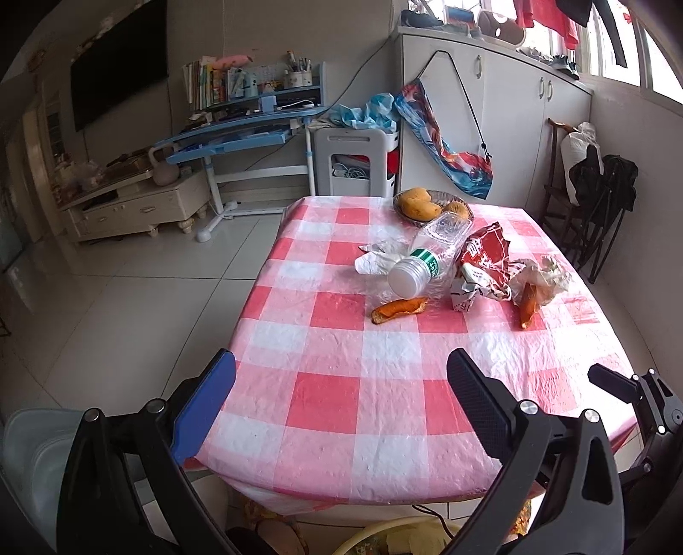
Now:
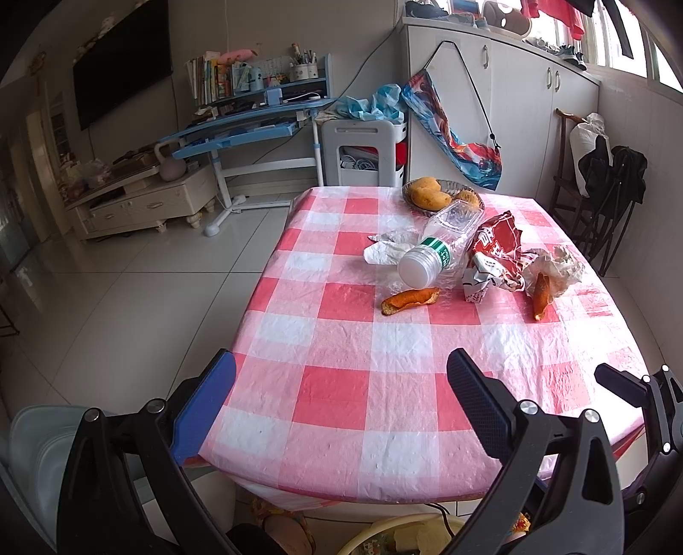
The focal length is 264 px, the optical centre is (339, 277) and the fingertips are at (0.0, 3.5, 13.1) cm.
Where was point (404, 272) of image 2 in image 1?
[394, 282]
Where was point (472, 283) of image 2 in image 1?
[460, 293]
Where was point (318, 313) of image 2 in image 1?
[310, 321]
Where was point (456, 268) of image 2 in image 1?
[445, 278]
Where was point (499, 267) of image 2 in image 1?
[486, 277]
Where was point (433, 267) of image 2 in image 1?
[421, 278]
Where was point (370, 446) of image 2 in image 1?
[361, 449]
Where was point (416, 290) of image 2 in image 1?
[405, 300]
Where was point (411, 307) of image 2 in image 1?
[400, 316]
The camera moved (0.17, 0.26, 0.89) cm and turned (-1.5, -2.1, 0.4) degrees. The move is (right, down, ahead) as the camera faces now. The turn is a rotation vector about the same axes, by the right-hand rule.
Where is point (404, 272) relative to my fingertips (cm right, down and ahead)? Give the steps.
Match in image 1: (394, 282)
Lens distortion: small
Without the rotation = (394, 282) rotated by (1.5, 2.1, -0.4) degrees = (404, 275)
Parallax in y = 275 − 272 = 3 px, too small to triangulate
Depth by eye ≈ 26.0 cm
Right of the camera = (x − centre x) × depth / focal length = (404 − 339) × 26.0 / 264 = 6.4 cm
Down from the camera = (y − centre y) × depth / focal length = (272 − 277) × 26.0 / 264 = -0.5 cm
From the fingertips = (right, down, depth) − fingertips = (6.4, -0.5, 26.0) − (0.0, 3.5, 13.1) = (6.4, -4.0, 12.9) cm
Between the fingers? no
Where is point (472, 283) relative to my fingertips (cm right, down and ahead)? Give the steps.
Match in image 1: (460, 293)
Lens distortion: small
Without the rotation = (460, 293) rotated by (1.5, 2.1, -0.4) degrees = (472, 285)
Parallax in y = 285 − 283 = 2 px, too small to triangulate
Depth by eye ≈ 24.9 cm
Right of the camera ≈ 13.8 cm
Down from the camera ≈ 0.6 cm
From the fingertips = (right, down, depth) − fingertips = (13.8, 0.6, 24.9) − (0.0, 3.5, 13.1) = (13.8, -2.9, 11.8) cm
Between the fingers? no
